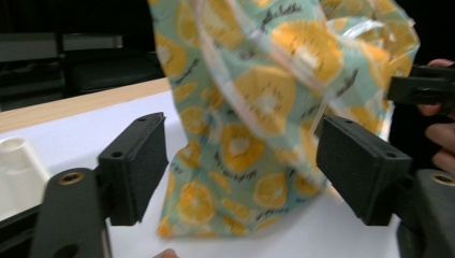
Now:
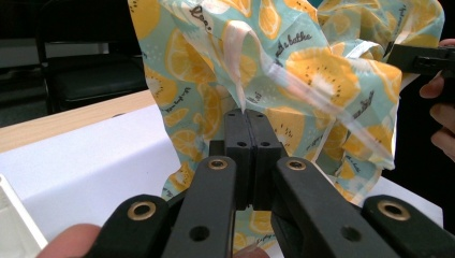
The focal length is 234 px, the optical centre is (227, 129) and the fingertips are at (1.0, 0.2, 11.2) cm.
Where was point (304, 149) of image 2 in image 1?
[299, 116]
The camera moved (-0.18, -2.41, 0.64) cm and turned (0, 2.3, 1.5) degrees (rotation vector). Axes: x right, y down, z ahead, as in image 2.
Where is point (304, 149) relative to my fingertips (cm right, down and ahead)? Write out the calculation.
Same point in image 1: (299, 116)
Lens distortion: small
With the camera's turn undone = (299, 116) rotated by (0, -2.3, -1.5) degrees = (288, 114)
Parallax in y = 114 - 149 = -35 px
Pixels from centre = 114 - 129 = -15 px
Depth = (focal length · move down - pixels from centre · move ahead) / parallax = (234 · (-2.41) - (-15) · 0.64) / (-35) = (-563.94 - (-9.6)) / (-35) = -554.34 / (-35) = 15.8 cm
Right of the camera = (x - centre x) · depth / focal length = (304 - 227) · 15.8 / 234 = 5.2 cm
Down from the camera = (y - centre y) · depth / focal length = (149 - 129) · 15.8 / 234 = 1.4 cm
Offset = (right, down, depth) - fingertips = (5.2, 1.4, 15.8) - (1.0, 0.2, 11.2) = (4.2, 1.2, 4.6) cm
If I closed now, would that point be between the fingertips? no
